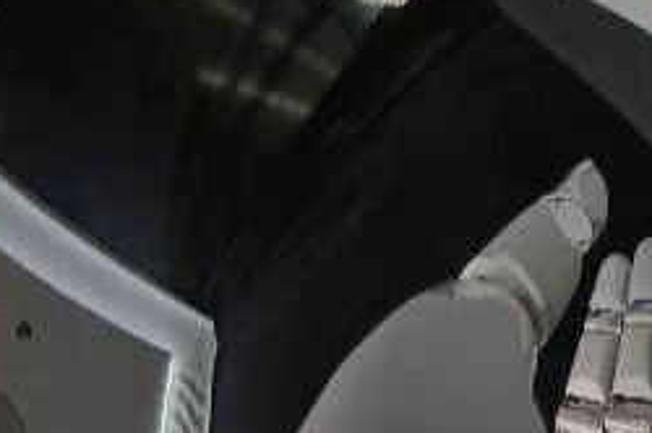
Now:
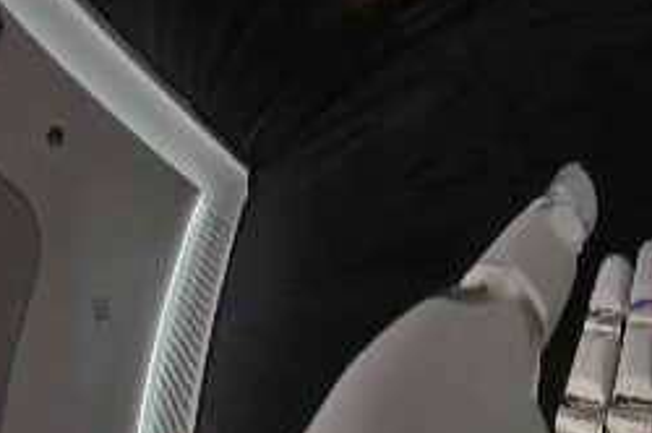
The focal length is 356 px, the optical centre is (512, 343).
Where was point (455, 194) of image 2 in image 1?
[407, 285]
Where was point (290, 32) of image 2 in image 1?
[229, 179]
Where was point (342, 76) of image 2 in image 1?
[285, 208]
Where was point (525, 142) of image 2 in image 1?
[461, 215]
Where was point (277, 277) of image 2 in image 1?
[260, 416]
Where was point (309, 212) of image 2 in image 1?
[277, 345]
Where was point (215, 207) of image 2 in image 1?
[188, 365]
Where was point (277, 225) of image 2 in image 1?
[250, 366]
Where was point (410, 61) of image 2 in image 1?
[344, 175]
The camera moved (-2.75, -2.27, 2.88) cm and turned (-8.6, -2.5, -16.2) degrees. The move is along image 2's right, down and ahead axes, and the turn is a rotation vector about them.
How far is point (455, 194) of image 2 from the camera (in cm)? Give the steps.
Match in image 1: (407, 285)
Lens distortion: too large to triangulate
Depth ~ 83.6 cm
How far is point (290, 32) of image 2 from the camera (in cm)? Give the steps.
Match in image 1: (229, 179)
Lens distortion: too large to triangulate
Depth ~ 101.5 cm
